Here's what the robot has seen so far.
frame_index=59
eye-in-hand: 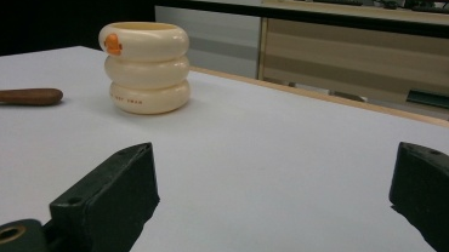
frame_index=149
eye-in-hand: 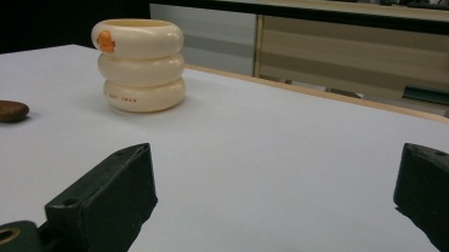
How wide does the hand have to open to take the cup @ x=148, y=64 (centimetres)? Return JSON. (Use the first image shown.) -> {"value_cm": 9.8}
